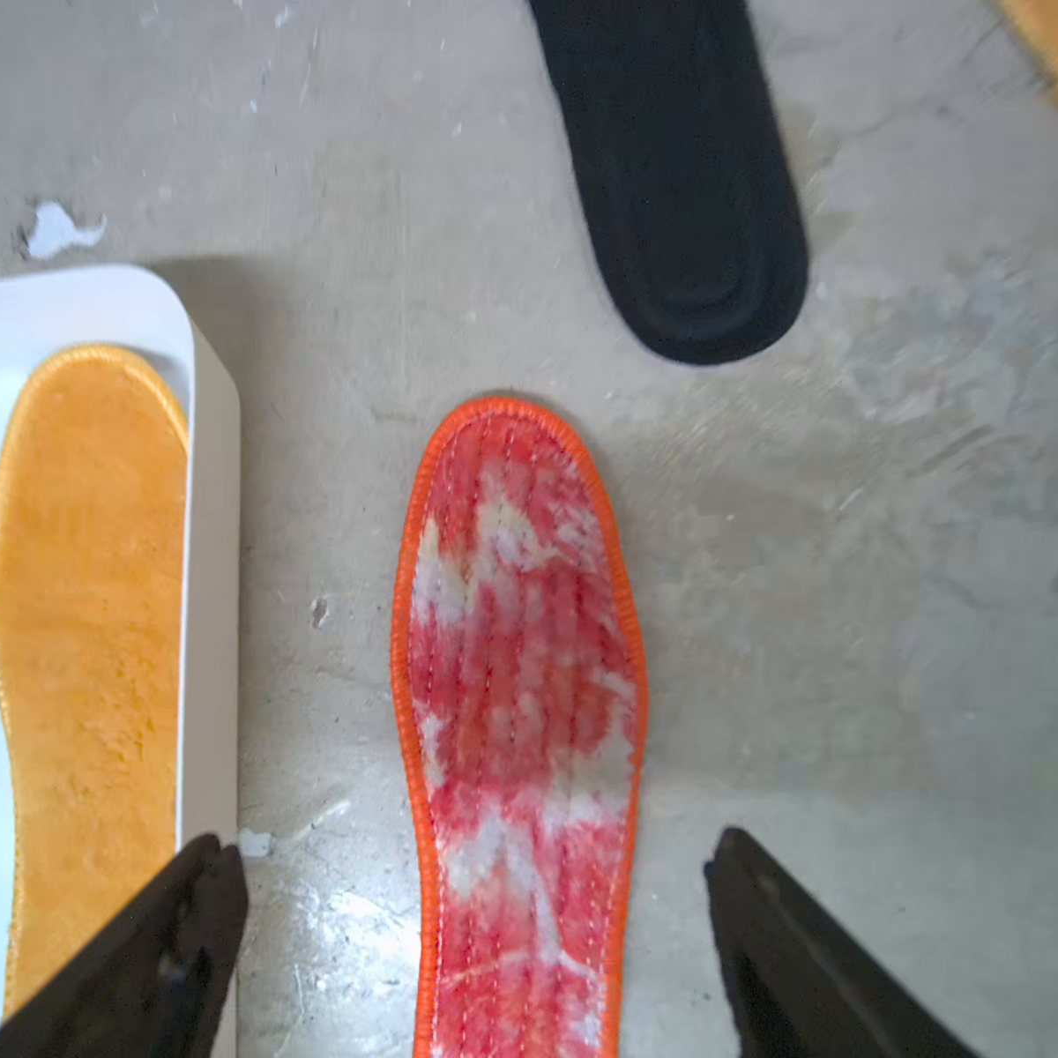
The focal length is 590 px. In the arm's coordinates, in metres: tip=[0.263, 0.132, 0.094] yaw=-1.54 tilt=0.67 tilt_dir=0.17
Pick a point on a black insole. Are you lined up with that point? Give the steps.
Black insole: pixel (694, 218)
Spot straight below the gripper: (497, 776)
Error right in the picture: about 0.064 m
Error up in the picture: about 0.159 m
Picture right, in the arm's axes = (cos(yaw), sin(yaw)) = (cos(-1.54), sin(-1.54)) = (0.031, -1.000)
Picture up, in the arm's axes = (-sin(yaw), cos(yaw)) = (1.000, 0.031)
Move = error right * picture right + error up * picture up = 0.064 * (0.031, -1.000) + 0.159 * (1.000, 0.031) = (0.161, -0.059) m
Goal = tip + move = (0.263, 0.132) + (0.161, -0.059) = (0.424, 0.073) m
Distance to move = sqrt(0.161^2 + (-0.059)^2) = 0.171 m
Lined up (within 0.02 m)? 0.171 >= 0.02, so no
